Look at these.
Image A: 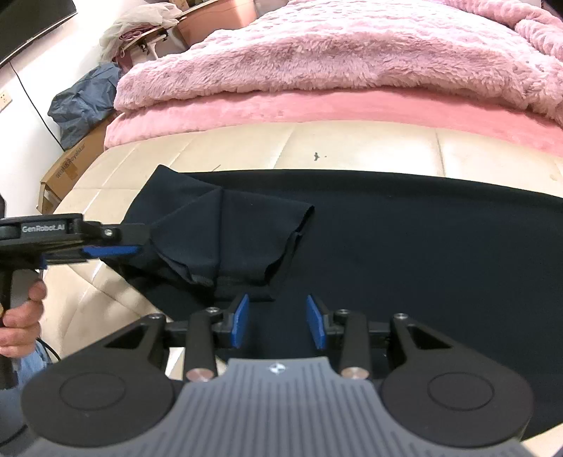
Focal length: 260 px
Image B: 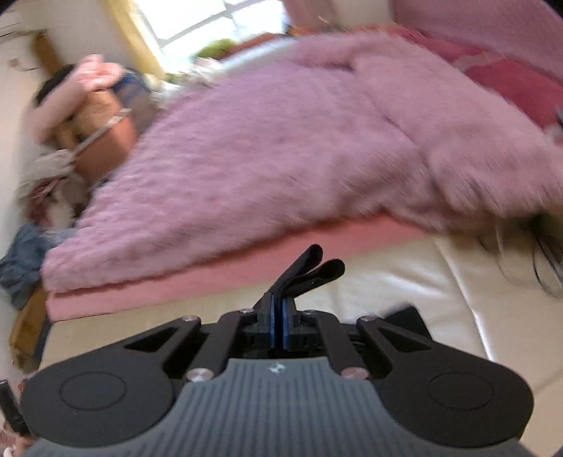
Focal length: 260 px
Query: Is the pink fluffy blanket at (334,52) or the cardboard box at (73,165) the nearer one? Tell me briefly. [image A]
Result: Closer: the pink fluffy blanket
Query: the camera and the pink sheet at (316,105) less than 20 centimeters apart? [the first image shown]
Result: No
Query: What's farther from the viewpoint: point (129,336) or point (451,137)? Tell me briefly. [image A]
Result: Point (451,137).
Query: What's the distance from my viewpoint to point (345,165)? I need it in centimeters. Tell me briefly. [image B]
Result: 45.6 centimeters or so.
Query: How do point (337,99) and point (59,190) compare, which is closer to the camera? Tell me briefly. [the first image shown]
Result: Point (337,99), it seems.
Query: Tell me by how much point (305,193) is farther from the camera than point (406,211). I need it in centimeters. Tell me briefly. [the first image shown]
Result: It's 4.9 centimeters deeper.
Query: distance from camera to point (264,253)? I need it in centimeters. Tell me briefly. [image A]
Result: It's 21.9 centimeters away.
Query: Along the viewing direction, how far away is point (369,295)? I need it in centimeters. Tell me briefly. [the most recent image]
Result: That's 38.7 centimeters.
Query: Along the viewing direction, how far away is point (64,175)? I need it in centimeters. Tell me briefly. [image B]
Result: It's about 130.1 centimeters away.
